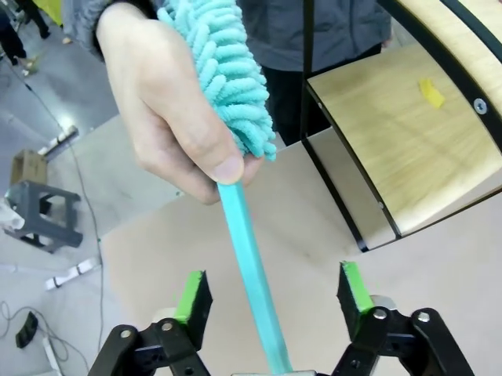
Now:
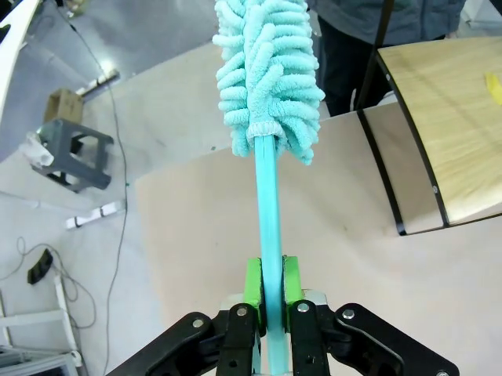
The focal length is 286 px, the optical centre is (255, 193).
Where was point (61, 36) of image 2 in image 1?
[18, 96]
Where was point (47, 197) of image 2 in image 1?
[23, 260]
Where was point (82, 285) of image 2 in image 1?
[71, 344]
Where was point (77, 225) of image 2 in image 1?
[57, 286]
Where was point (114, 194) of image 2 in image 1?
[88, 251]
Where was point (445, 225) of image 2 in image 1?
[397, 237]
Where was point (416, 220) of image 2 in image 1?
[377, 234]
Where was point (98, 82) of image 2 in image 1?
[58, 140]
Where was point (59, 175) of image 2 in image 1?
[32, 237]
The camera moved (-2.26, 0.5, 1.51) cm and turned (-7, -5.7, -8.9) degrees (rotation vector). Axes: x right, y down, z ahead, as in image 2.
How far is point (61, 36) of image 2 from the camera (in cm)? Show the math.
Same point in image 1: (18, 96)
Lens distortion: too large to triangulate
Depth ~ 203.0 cm
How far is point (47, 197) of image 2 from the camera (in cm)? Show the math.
Same point in image 1: (23, 260)
Lens distortion: too large to triangulate
Depth ~ 160.9 cm
